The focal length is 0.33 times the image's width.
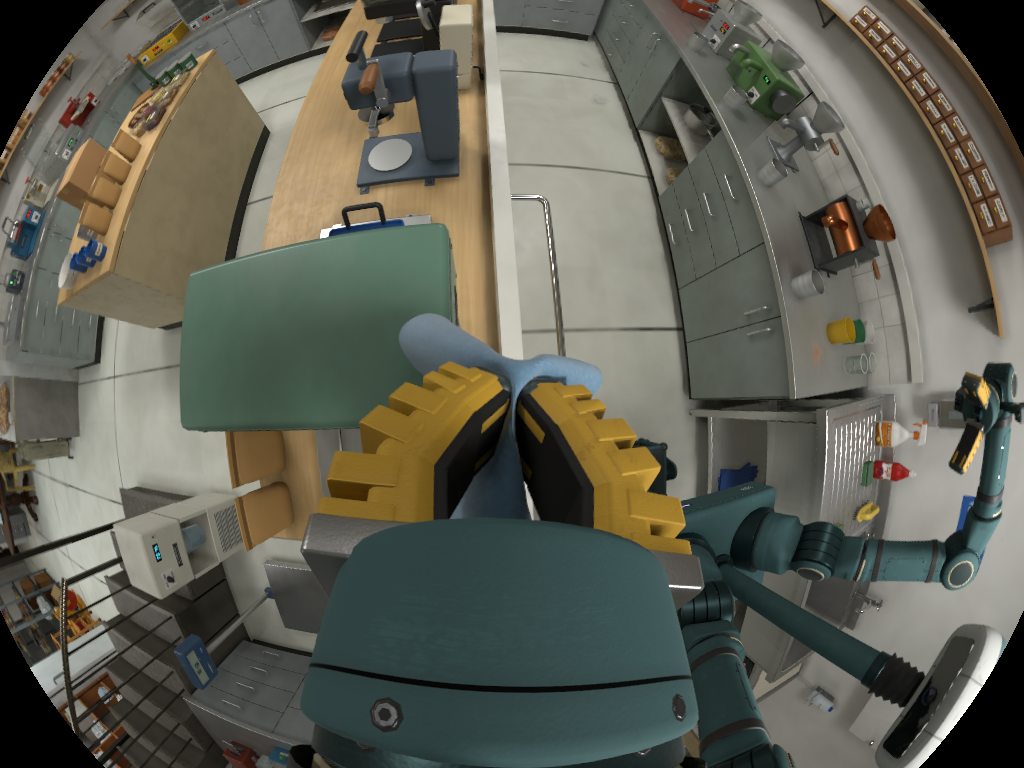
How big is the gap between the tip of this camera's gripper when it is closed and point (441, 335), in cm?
7.8

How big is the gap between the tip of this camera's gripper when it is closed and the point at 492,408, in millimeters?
19

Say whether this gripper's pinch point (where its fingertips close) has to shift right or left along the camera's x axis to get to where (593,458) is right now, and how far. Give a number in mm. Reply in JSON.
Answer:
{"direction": "right", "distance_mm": 23}

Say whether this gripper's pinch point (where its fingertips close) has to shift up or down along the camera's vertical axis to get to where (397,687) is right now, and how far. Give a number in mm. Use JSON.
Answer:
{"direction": "down", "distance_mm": 18}

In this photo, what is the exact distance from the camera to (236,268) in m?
0.277

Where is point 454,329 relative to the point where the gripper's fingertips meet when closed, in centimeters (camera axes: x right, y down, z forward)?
(-2.9, -4.3, 5.8)

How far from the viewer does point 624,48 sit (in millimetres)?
1391

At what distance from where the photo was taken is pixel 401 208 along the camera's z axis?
66.8cm

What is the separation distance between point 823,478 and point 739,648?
2.855ft

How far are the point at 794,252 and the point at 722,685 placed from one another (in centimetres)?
135.4

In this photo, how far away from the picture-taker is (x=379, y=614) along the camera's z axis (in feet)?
0.108

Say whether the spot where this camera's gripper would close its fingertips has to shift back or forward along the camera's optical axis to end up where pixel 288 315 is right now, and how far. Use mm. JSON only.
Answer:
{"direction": "forward", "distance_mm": 165}

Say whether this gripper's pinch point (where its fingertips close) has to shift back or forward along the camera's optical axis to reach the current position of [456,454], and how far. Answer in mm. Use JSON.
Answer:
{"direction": "back", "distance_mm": 37}

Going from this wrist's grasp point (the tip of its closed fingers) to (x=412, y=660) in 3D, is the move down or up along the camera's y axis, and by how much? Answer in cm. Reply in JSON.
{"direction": "down", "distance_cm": 1.6}

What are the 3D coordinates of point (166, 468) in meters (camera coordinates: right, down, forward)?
(-2.233, 0.546, 1.306)

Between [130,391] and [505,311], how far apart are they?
110.00 inches

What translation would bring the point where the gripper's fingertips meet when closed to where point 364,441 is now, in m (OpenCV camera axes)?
(-0.037, 0.000, -0.036)

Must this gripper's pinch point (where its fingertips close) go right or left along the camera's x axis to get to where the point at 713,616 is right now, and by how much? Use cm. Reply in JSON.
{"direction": "right", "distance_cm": 31.0}

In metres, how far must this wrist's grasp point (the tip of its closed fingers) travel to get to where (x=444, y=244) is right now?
0.248

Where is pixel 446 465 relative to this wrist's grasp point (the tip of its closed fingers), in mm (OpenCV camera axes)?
(-14, 5, -41)
